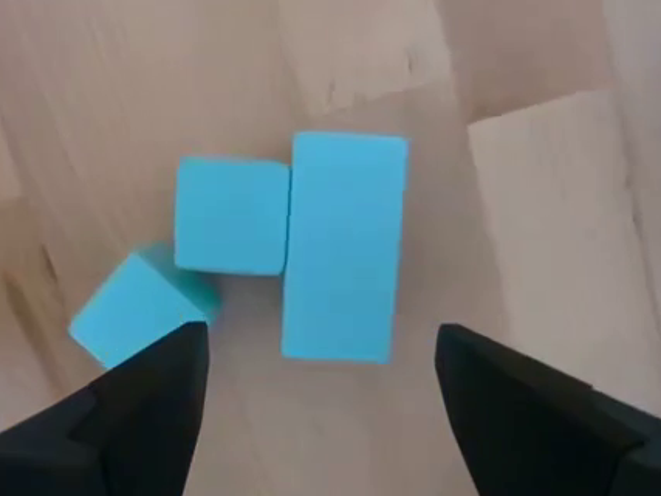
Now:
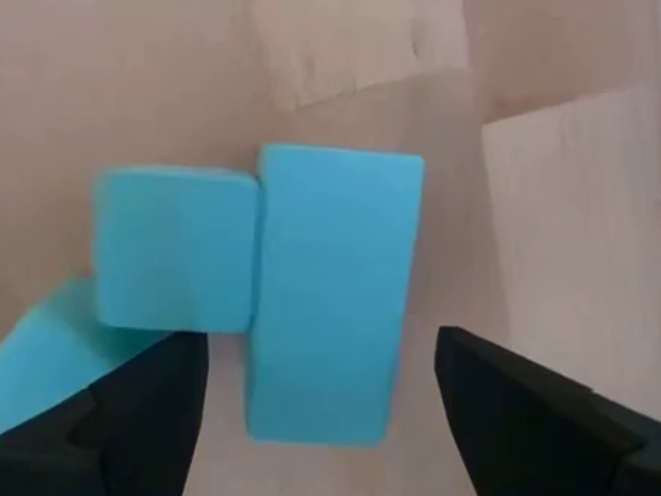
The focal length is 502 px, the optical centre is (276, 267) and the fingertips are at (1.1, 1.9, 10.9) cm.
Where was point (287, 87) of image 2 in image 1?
[313, 98]
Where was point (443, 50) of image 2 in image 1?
[432, 69]
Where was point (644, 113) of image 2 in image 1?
[603, 113]
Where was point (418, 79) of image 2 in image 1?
[413, 91]
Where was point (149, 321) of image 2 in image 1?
[211, 266]
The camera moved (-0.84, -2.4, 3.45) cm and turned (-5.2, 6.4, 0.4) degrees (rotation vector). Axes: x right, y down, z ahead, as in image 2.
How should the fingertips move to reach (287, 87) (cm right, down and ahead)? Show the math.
In image 1: (313, 98)
Lens distortion: small
With the camera's turn undone = (313, 98) rotated by (5.2, -6.4, -0.4) degrees = (256, 46)
Parallax in y = 46 − 87 = -41 px
Pixels from centre = 46 − 267 = -221 px
Depth = (focal length × move down − pixels from centre × move ahead) ÷ parallax = (502 × (-2.4) − (-221) × 3.45) ÷ (-41) = (-1204.8 − (-762.45)) ÷ (-41) = -442.35 ÷ (-41) = 10.8 cm
Right of the camera = (x − centre x) × depth ÷ focal length = (287 − 276) × 10.8 ÷ 502 = 0.2 cm
Down from the camera = (y − centre y) × depth ÷ focal length = (87 − 267) × 10.8 ÷ 502 = -3.9 cm
Offset = (right, down, depth) − fingertips = (0.2, -3.9, 10.8) − (1.1, 1.9, 10.9) = (-0.9, -5.8, -0.1) cm
Between the fingers? no
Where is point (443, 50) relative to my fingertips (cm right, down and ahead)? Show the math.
In image 1: (432, 69)
Lens distortion: small
With the camera's turn undone = (432, 69) rotated by (5.2, -6.4, -0.4) degrees = (376, 20)
Parallax in x = 376 − 443 = -67 px
Pixels from centre = 376 − 276 = 100 px
Depth = (focal length × move right − pixels from centre × move ahead) ÷ parallax = (502 × (-0.84) − 100 × 3.45) ÷ (-67) = (-421.68 − 345) ÷ (-67) = -766.68 ÷ (-67) = 11.4 cm
Right of the camera = (x − centre x) × depth ÷ focal length = (443 − 276) × 11.4 ÷ 502 = 3.8 cm
Down from the camera = (y − centre y) × depth ÷ focal length = (50 − 267) × 11.4 ÷ 502 = -4.9 cm
Offset = (right, down, depth) − fingertips = (3.8, -4.9, 11.4) − (1.1, 1.9, 10.9) = (2.7, -6.8, 0.5) cm
Between the fingers? no
